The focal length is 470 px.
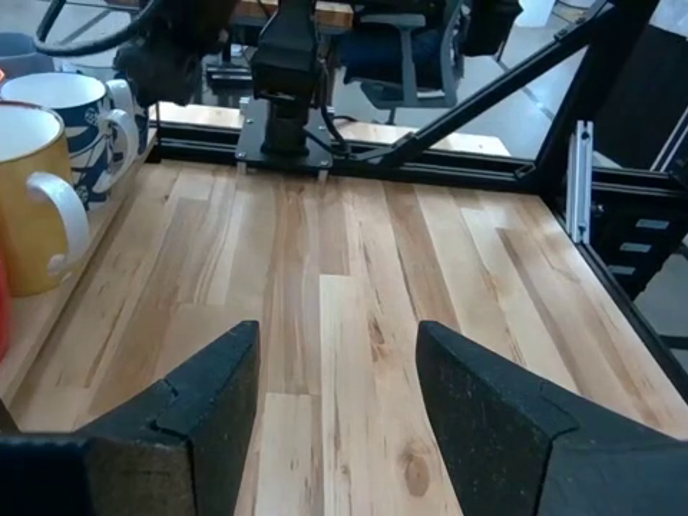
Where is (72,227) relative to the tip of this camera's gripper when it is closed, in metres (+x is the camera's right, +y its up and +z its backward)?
(-0.174, 0.040, -0.172)

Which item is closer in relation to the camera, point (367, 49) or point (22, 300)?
point (22, 300)

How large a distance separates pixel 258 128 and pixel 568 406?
637mm

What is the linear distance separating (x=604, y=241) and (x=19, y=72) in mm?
783

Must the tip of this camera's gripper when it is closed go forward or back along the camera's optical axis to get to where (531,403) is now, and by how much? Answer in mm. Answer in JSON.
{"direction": "back", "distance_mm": 39}

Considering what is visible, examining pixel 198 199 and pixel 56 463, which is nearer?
pixel 56 463

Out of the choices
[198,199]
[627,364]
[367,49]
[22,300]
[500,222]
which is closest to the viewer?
[22,300]

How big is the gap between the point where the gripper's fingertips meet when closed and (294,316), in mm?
319

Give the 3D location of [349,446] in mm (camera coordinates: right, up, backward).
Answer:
(3, -136, -334)

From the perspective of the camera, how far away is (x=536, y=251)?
56.9cm

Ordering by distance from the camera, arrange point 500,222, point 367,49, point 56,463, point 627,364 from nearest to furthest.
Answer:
point 56,463 < point 627,364 < point 500,222 < point 367,49

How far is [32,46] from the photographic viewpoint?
0.483 m

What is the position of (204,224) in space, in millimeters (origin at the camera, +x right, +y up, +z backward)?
(-156, 38, -507)

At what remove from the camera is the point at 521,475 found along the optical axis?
0.069m

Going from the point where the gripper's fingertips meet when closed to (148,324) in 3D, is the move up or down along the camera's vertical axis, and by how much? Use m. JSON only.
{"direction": "down", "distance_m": 0.038}

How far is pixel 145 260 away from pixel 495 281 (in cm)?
36.4

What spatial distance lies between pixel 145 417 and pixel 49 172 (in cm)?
28.7

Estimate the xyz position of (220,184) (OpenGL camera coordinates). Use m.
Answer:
(-0.157, 0.093, -0.575)

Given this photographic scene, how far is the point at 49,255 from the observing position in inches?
12.47

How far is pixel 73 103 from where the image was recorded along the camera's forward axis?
1.158 feet

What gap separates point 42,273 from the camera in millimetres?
321

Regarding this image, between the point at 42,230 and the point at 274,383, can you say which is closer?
the point at 42,230

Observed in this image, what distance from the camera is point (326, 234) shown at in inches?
20.82

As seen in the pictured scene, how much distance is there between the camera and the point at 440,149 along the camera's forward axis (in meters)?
0.696

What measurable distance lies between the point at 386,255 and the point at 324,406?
206mm

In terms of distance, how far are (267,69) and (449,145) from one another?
0.319 meters

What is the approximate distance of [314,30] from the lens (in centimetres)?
52.1
